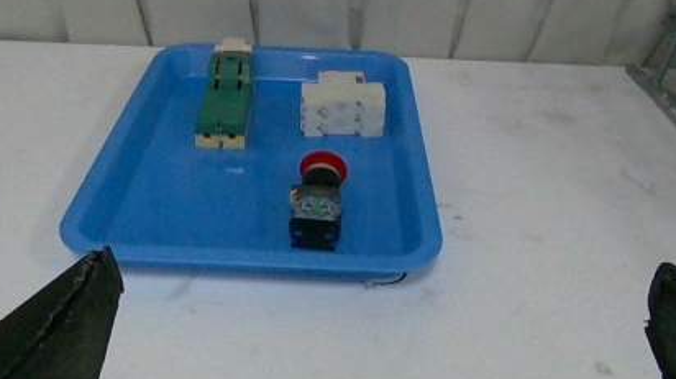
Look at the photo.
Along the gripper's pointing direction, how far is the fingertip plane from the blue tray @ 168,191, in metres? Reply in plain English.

Projected onto the approach axis, the distance from the fingertips to the blue tray @ 168,191 comes to 0.353 m.

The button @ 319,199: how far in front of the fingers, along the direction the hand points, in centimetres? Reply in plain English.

The remaining forward travel before the fingers are even with the button @ 319,199 is 30.6 cm.

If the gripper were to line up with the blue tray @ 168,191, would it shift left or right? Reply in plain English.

To reach the blue tray @ 168,191, the hand has to go left.

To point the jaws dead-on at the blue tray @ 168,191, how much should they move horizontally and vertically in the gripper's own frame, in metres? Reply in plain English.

The in-plane displacement from the gripper axis to the blue tray @ 168,191 amounts to 0.127 m left and 0.246 m down.

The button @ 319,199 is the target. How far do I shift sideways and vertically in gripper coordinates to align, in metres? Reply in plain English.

In the tool frame, pointing the fingers straight at the button @ 319,199 calls for a shift of 0.005 m left and 0.219 m down.

